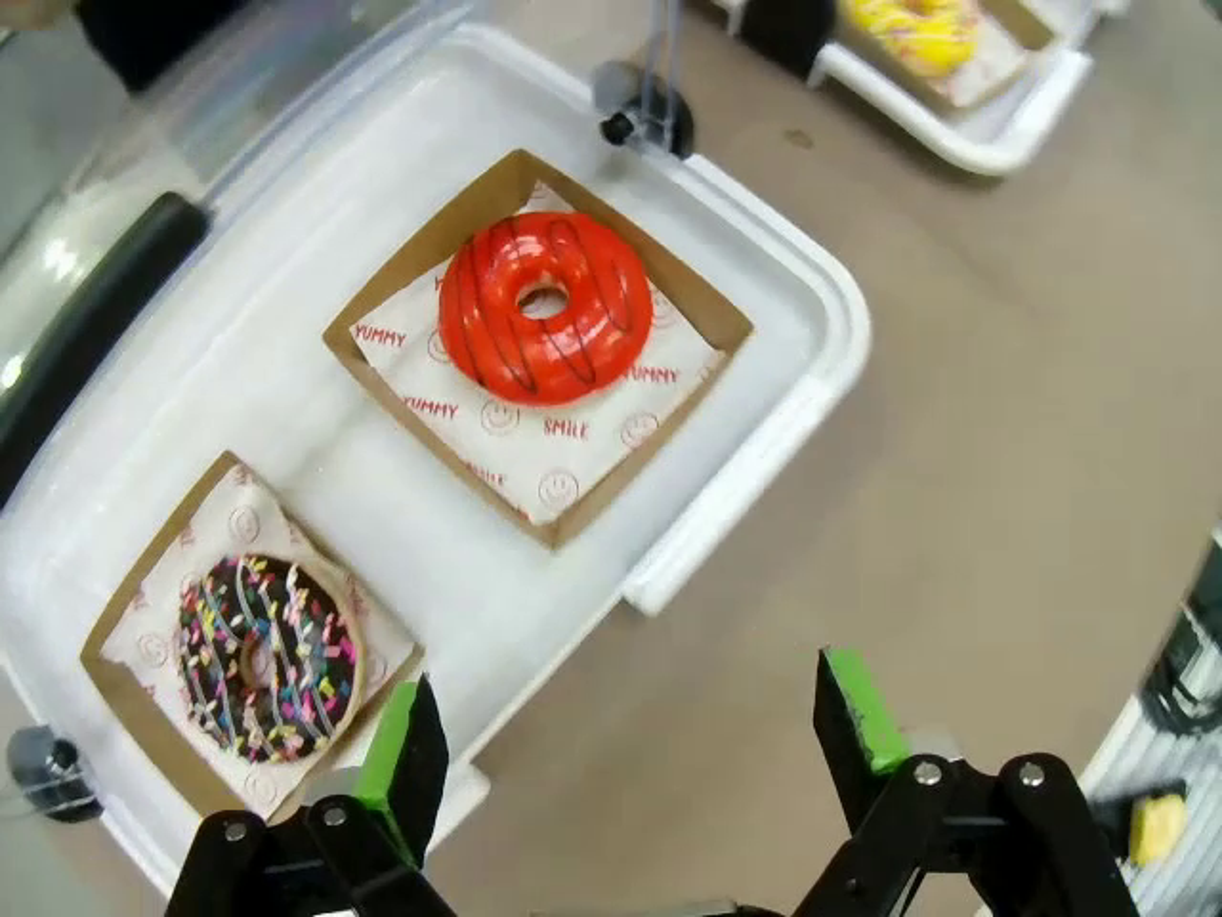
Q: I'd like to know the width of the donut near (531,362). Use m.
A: To grasp the donut near (531,362), the gripper must open about 0.090m.
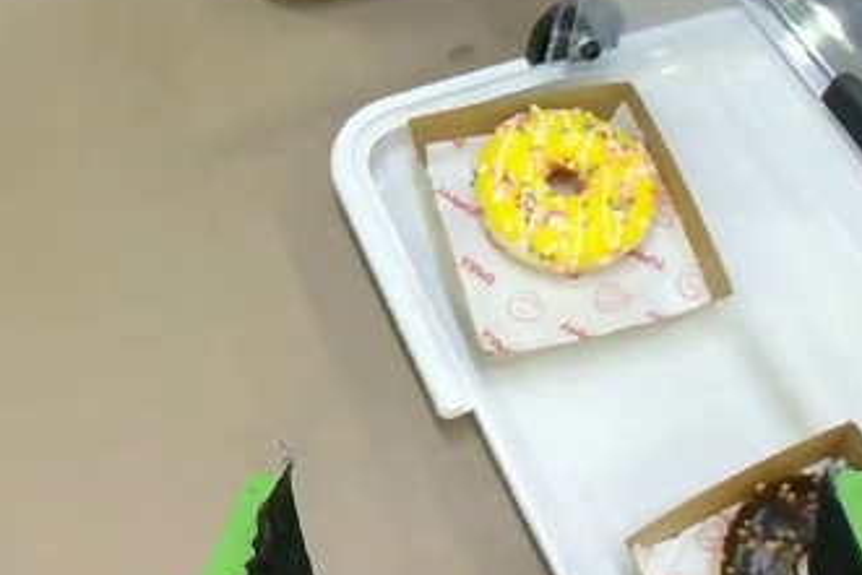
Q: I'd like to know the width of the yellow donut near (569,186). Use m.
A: To grasp the yellow donut near (569,186), the gripper must open about 0.092m.
